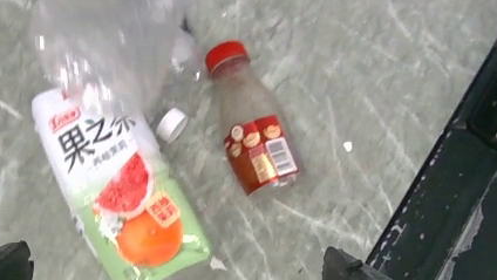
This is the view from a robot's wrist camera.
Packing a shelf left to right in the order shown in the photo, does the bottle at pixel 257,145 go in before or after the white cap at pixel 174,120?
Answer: after
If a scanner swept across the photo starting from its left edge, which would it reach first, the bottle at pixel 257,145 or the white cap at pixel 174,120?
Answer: the white cap
